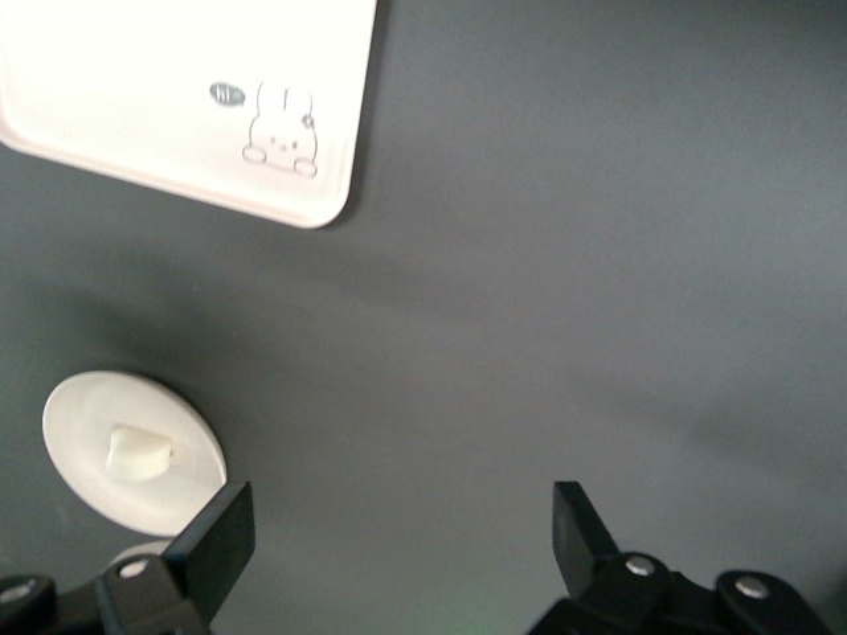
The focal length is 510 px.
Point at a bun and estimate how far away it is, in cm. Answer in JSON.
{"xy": [138, 453], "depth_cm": 50.0}
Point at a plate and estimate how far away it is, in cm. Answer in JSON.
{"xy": [80, 423], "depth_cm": 52.6}
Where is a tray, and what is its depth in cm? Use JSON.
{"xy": [185, 94], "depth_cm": 37.6}
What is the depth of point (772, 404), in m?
0.391
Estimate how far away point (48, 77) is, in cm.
38.9
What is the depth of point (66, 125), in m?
0.402
